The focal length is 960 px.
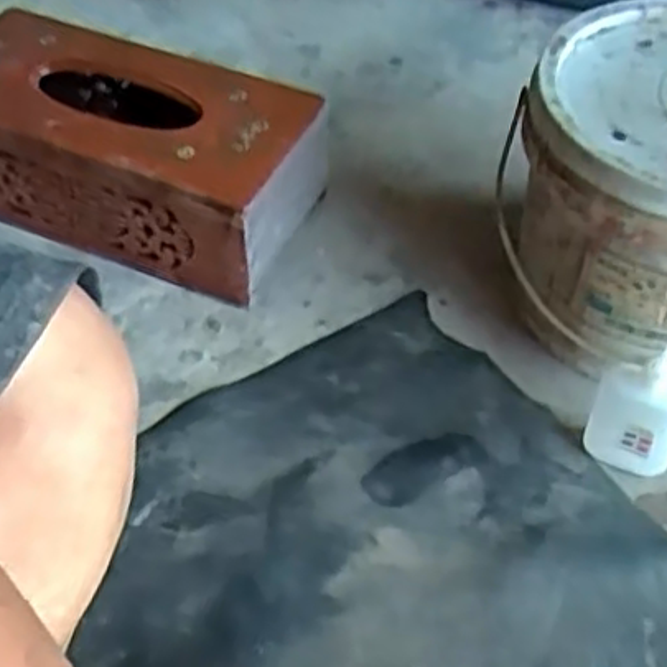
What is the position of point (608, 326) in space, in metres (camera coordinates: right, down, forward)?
(0.164, -0.004, 0.565)

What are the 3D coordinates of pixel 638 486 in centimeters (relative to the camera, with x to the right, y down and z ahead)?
(18.0, 9.0, 56.5)

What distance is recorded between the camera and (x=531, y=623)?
1.622 ft

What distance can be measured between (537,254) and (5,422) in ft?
1.187

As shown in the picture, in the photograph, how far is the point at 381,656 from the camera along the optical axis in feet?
1.588

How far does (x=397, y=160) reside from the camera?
74.0 centimetres

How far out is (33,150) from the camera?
2.035 feet

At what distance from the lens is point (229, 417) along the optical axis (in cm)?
58.0

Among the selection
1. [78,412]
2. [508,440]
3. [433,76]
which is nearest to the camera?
[78,412]

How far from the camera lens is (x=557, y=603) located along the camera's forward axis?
0.504 meters

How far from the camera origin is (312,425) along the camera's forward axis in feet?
1.921

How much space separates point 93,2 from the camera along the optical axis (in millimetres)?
874

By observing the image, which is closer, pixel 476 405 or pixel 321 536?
pixel 321 536

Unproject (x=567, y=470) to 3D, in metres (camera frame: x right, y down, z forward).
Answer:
(0.137, 0.080, 0.563)

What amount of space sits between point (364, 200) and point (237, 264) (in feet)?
0.473

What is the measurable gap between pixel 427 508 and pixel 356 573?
6.3 centimetres

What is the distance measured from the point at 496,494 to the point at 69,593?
0.927 feet

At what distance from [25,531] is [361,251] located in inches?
15.32

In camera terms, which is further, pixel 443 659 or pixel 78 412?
pixel 443 659

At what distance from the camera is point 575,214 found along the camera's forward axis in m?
0.521

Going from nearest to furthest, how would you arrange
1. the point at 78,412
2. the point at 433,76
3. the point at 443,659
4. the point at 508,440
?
the point at 78,412 < the point at 443,659 < the point at 508,440 < the point at 433,76

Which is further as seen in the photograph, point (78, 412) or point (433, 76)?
point (433, 76)

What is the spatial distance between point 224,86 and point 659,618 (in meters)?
0.422
